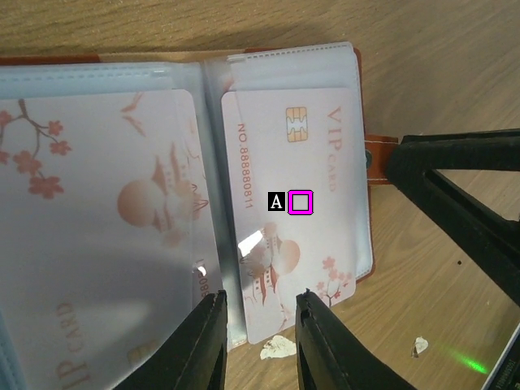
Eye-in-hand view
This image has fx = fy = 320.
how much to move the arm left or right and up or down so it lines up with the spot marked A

Right by 1.4 centimetres / up by 2.2 centimetres

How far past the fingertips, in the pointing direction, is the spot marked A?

About 3.0 centimetres

